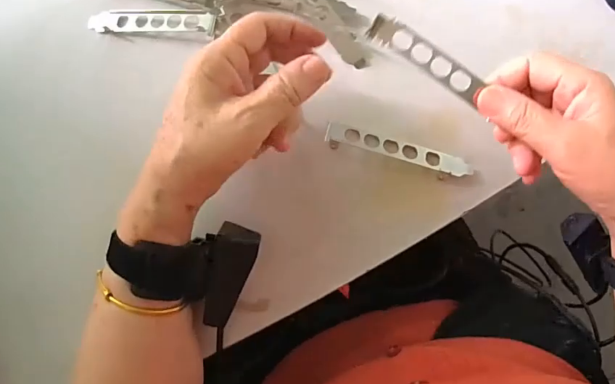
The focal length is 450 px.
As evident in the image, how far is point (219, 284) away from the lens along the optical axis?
297 mm

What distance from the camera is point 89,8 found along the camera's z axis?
340mm

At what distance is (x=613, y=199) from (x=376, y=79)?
0.663ft

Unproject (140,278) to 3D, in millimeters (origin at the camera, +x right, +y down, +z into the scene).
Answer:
(-104, 54, 259)

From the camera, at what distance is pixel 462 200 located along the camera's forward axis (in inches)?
13.34

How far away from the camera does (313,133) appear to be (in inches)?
13.14

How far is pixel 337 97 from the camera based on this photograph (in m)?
0.340

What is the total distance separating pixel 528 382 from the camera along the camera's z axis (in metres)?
0.230

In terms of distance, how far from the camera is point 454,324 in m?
0.401

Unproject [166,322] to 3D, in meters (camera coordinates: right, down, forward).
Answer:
(-0.092, 0.085, 0.271)

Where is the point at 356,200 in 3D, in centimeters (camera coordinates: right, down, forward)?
(3.7, 0.7, 33.3)

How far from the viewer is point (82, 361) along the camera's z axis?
10.17 inches

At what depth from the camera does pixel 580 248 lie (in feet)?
0.954

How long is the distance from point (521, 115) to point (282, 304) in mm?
216
